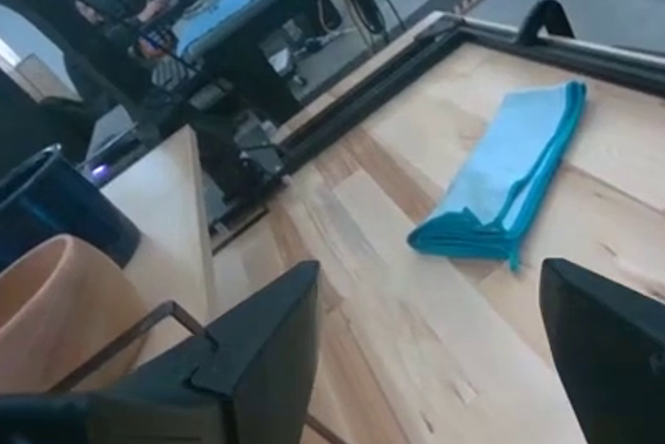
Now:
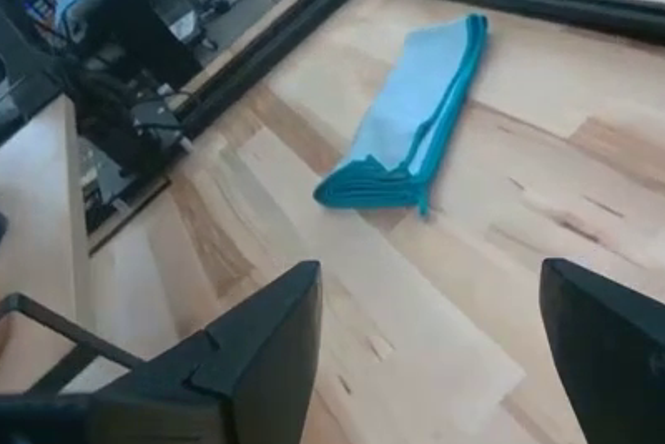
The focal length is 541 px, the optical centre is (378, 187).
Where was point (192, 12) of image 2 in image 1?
[285, 49]
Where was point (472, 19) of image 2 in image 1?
[572, 86]
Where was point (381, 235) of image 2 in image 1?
[471, 285]
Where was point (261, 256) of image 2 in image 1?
[352, 291]
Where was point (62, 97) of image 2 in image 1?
[186, 128]
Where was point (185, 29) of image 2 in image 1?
[278, 64]
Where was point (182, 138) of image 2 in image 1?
[282, 173]
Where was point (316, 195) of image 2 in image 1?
[410, 240]
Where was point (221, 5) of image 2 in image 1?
[314, 45]
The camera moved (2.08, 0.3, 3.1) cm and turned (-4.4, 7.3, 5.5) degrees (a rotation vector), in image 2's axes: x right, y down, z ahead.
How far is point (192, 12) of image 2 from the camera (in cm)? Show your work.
In image 1: (285, 49)
Lens distortion: small
With the camera's turn undone = (285, 49) rotated by (4.4, -7.3, -5.5) degrees = (193, 12)
Shift in x = 193 - 192 = 1 px, too small to triangulate
Depth by eye ≈ 392.8 cm
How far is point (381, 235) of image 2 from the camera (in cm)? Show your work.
In image 1: (471, 285)
Lens distortion: small
With the camera's turn undone = (471, 285) rotated by (4.4, -7.3, -5.5) degrees = (407, 236)
Shift in x = 407 - 381 = 26 px
Pixels from centre = 407 - 378 = 29 px
Depth = (focal length · move right - pixels from centre · move ahead) / shift = (541 · 2.08 - 29 · 3.1) / 26 = (1125.28 - 89.9) / 26 = 1035.38 / 26 = 39.8 cm
